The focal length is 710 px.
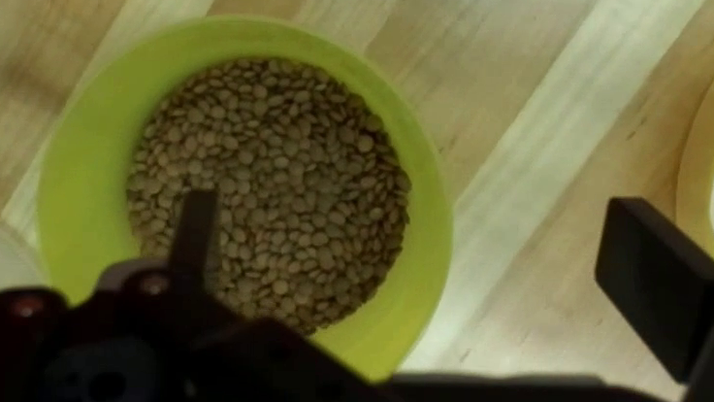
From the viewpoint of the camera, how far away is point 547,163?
0.242 m

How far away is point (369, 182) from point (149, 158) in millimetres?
75

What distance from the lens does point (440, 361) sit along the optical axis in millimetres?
257

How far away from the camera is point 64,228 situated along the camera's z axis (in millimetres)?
211

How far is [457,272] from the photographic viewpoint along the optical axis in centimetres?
25.0

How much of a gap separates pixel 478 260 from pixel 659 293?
105 mm

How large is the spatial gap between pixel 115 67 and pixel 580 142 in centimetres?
14.9

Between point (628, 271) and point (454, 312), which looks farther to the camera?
point (454, 312)

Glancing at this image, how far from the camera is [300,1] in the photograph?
233mm

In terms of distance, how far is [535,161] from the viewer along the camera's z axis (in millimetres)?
242

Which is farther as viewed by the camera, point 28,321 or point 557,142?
point 557,142

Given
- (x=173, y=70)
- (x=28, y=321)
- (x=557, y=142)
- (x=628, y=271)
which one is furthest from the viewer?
(x=557, y=142)

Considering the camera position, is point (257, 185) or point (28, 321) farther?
point (257, 185)

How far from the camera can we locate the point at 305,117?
0.742 ft

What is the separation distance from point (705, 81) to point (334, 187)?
0.399ft

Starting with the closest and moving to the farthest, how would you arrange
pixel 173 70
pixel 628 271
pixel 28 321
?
pixel 28 321, pixel 628 271, pixel 173 70

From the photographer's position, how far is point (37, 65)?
0.789ft

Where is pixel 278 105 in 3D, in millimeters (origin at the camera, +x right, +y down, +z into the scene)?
(-25, -31, 227)

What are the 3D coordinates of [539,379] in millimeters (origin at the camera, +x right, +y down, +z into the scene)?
(25, 24, 104)

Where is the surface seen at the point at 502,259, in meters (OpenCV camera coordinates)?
(0.048, 0.019, 0.249)

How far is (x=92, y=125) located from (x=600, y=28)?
6.40 inches

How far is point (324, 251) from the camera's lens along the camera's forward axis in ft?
0.772
